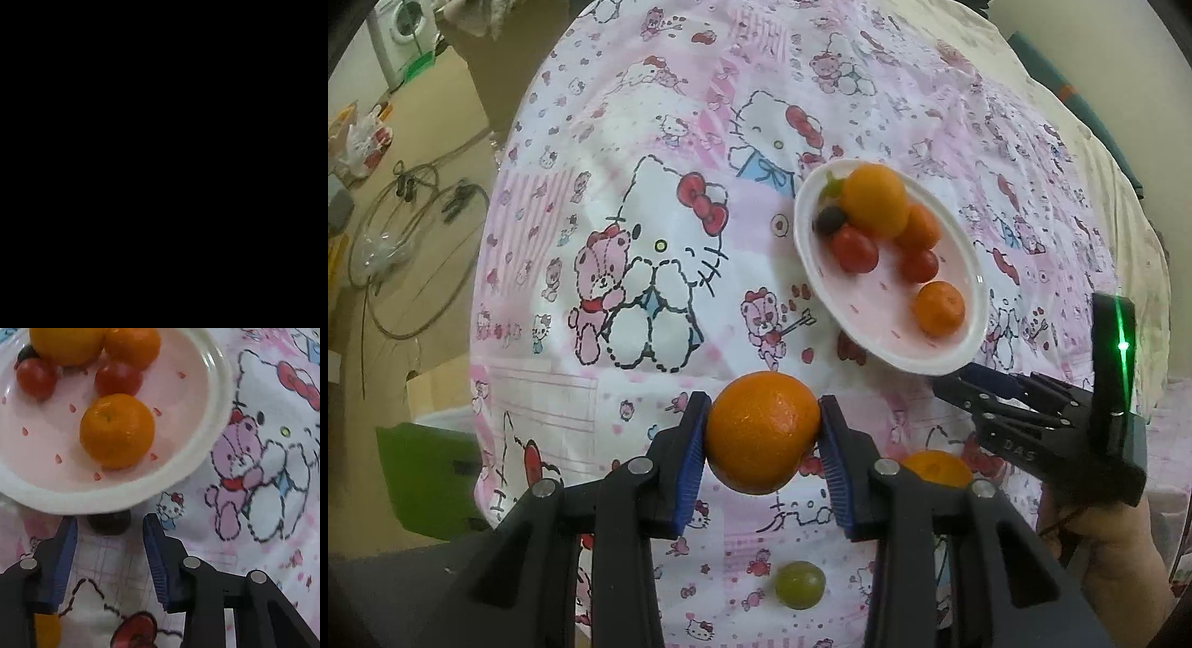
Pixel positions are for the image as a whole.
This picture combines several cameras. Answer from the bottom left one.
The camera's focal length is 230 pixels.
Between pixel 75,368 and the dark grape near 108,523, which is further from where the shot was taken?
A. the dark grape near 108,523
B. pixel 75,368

B

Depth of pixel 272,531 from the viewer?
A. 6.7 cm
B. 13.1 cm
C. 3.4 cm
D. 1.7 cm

B

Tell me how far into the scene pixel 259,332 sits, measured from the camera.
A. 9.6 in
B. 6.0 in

B

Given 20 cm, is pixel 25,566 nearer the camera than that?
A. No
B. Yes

B

